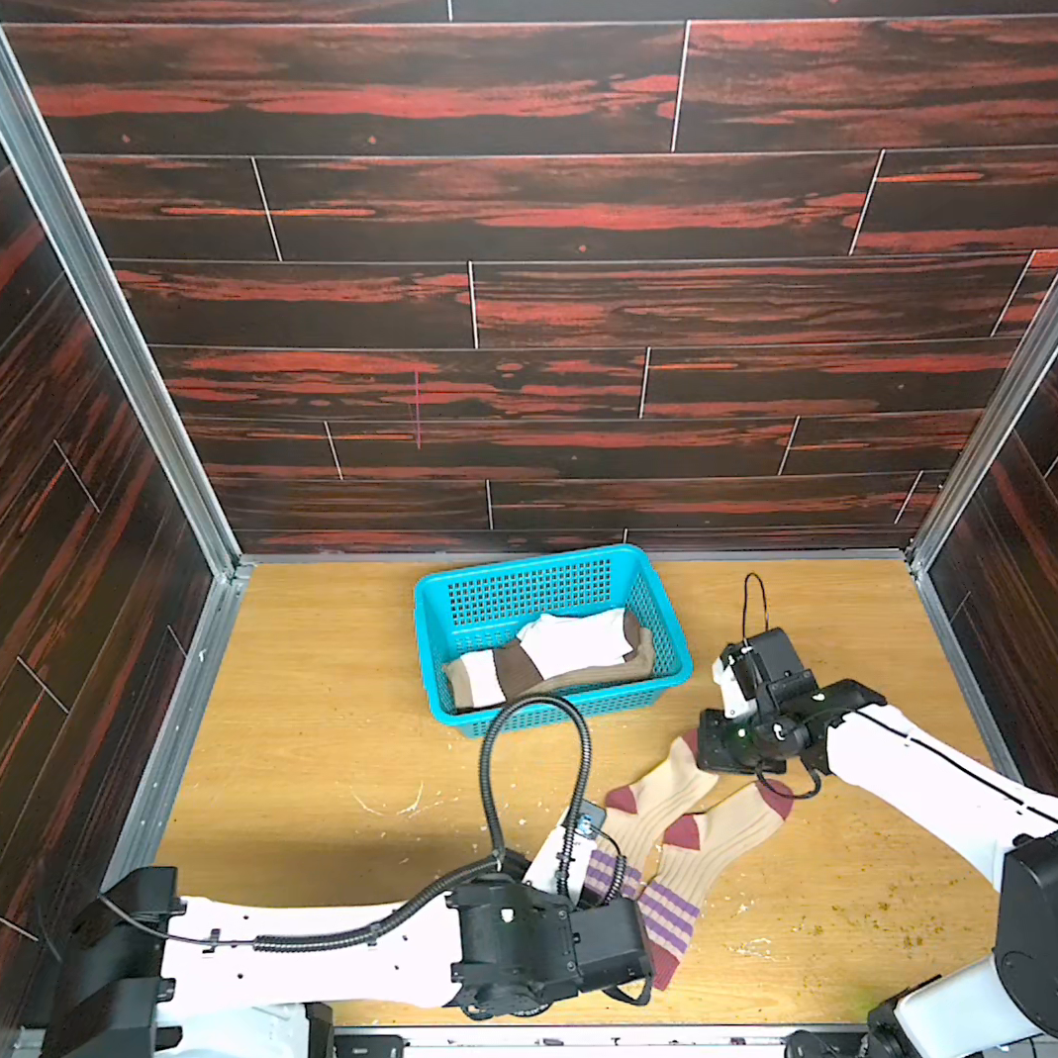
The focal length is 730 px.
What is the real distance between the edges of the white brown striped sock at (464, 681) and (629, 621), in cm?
24.9
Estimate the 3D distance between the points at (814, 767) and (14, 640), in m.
0.821
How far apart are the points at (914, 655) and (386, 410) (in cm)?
88.1
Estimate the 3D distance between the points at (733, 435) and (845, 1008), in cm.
74.7
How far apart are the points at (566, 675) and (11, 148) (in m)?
0.866
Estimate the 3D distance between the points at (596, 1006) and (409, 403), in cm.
79.9
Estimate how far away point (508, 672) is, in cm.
101.6
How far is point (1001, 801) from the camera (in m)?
0.495
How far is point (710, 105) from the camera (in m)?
0.735
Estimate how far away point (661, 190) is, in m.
0.796
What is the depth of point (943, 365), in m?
0.979
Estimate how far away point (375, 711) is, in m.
1.044
